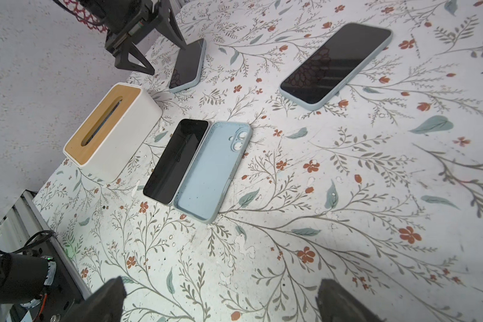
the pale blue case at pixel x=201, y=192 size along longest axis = 15.4 cm
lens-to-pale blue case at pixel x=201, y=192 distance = 29.3 cm
